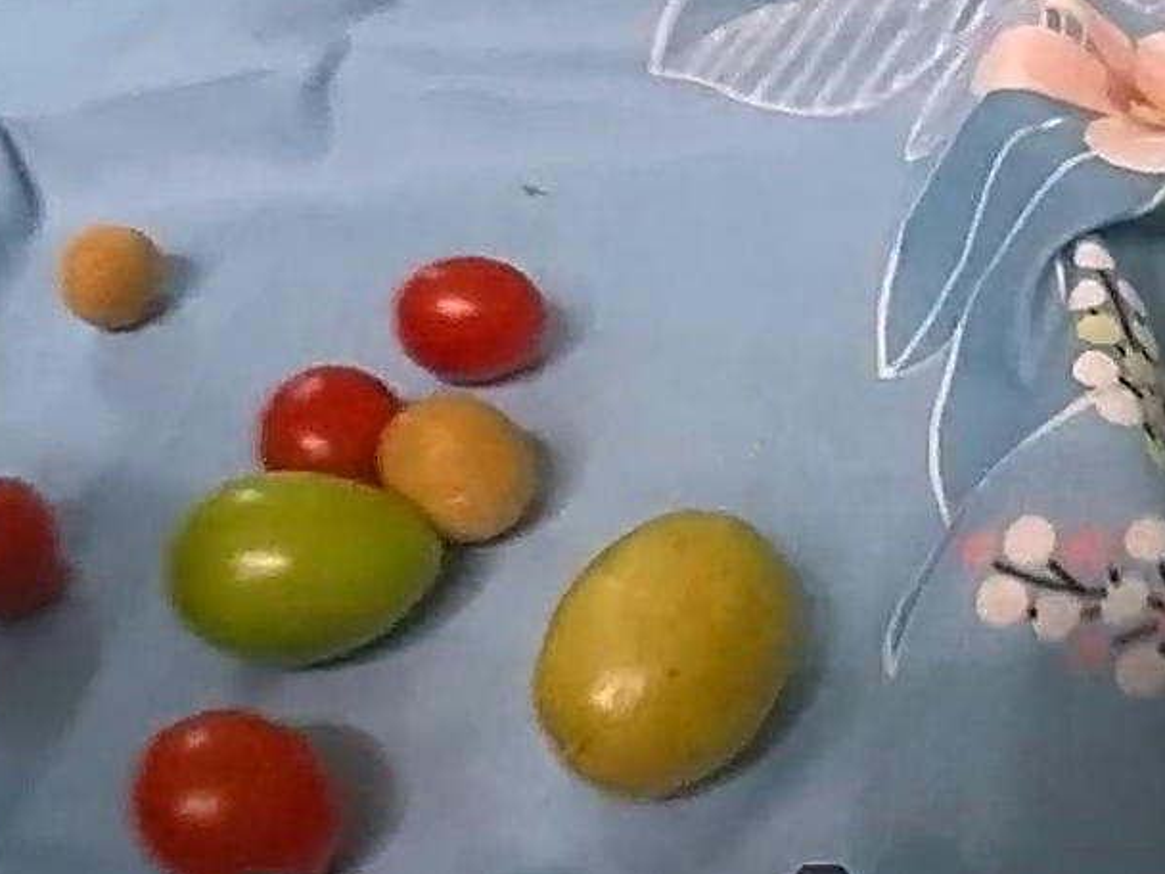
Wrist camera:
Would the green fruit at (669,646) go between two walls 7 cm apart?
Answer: Yes
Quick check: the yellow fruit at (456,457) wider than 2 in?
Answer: No
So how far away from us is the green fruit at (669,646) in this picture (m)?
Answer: Around 0.160 m
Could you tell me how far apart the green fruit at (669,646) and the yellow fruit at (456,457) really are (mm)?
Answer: Around 59 mm
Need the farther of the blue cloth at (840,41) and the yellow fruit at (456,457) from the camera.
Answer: The blue cloth
